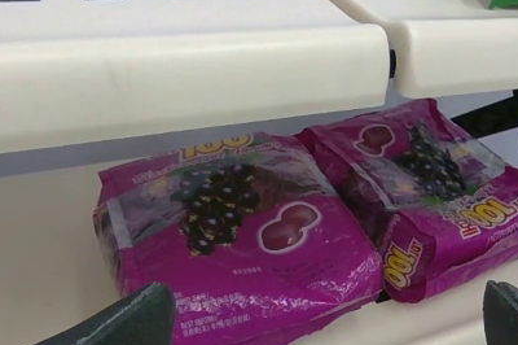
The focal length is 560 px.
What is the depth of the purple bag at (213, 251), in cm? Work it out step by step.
Real size ≈ 12.9 cm
Opposite edges: (119, 290), (339, 200)
Size in pixels = √((339 - 119)² + (290 - 200)²) = 238 px
Distance = focal length · real size / size in pixels = 560 · 12.9 / 238 = 30.4 cm
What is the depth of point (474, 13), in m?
0.215
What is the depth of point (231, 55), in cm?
15.4
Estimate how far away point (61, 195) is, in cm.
39.9
